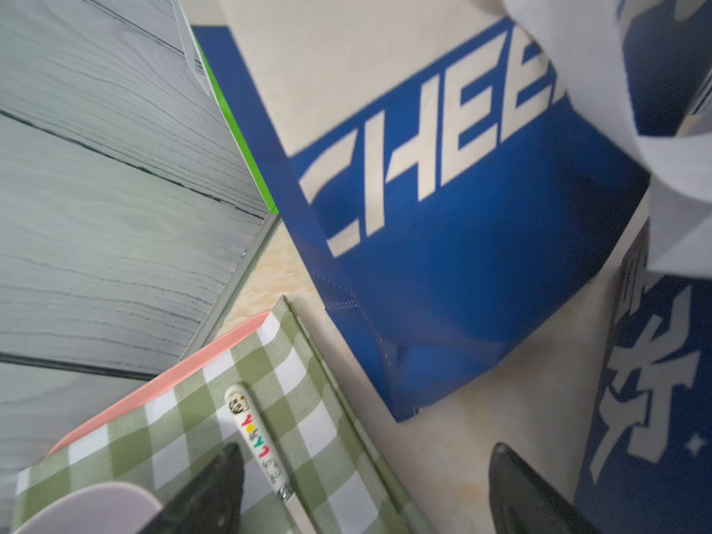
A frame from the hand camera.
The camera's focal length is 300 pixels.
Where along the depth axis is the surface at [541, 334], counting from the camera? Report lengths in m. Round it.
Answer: 0.19 m.
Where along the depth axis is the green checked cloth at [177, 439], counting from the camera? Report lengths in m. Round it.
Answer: 0.19 m.
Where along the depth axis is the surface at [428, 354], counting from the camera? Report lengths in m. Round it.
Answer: 0.14 m.
